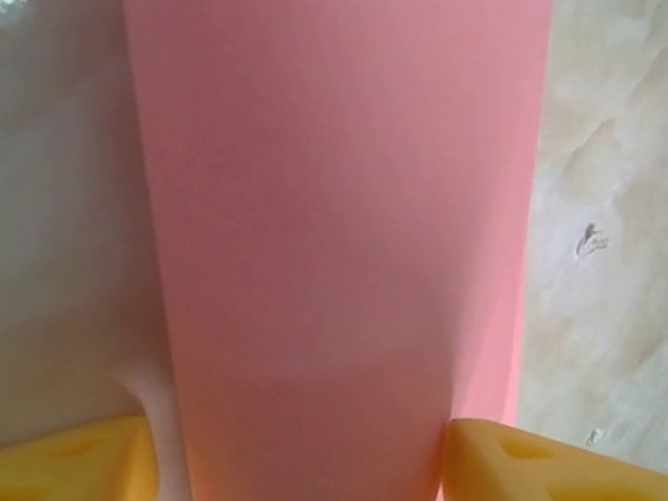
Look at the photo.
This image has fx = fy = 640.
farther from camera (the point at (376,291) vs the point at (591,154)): point at (591,154)
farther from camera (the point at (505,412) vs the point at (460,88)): point at (505,412)
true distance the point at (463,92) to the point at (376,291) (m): 0.032
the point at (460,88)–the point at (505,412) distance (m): 0.089
